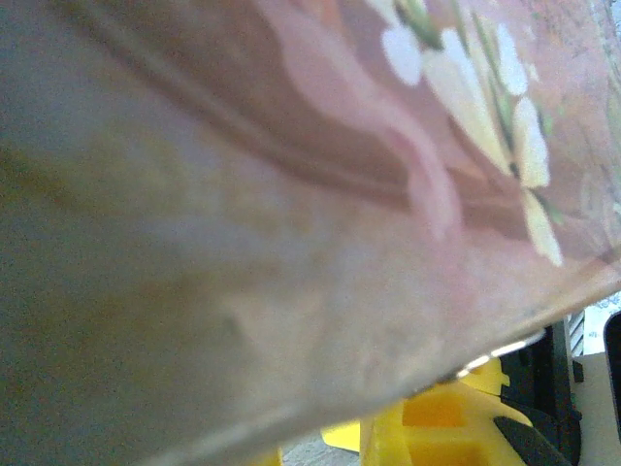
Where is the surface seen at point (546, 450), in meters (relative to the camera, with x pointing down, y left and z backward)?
(0.032, -0.034, -0.055)

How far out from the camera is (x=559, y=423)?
124mm

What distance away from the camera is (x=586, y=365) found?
138mm

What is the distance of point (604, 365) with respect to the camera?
0.439 ft

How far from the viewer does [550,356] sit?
5.28 inches

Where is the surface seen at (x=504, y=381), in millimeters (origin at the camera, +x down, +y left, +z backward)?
(48, -62, -124)

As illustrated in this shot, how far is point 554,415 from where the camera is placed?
12.5cm

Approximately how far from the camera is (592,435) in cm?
12.8

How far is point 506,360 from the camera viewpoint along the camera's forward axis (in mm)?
128

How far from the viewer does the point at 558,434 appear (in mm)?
123

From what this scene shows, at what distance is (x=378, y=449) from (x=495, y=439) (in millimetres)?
18

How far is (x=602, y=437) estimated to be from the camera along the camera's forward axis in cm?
12.6

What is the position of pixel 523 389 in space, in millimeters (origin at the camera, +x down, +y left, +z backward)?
(53, -70, -127)
